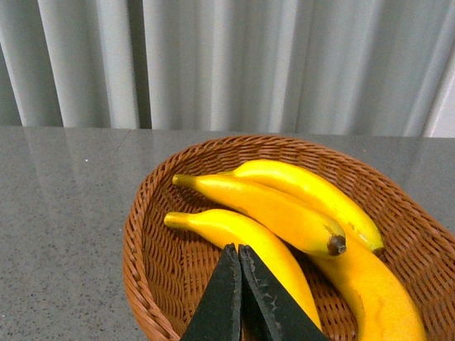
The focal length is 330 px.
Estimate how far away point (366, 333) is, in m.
0.21
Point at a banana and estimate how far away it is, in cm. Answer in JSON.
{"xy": [309, 230], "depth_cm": 24.1}
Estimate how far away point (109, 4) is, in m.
0.53
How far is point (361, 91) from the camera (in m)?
0.60
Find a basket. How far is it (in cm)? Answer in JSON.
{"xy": [168, 263], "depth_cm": 29.0}
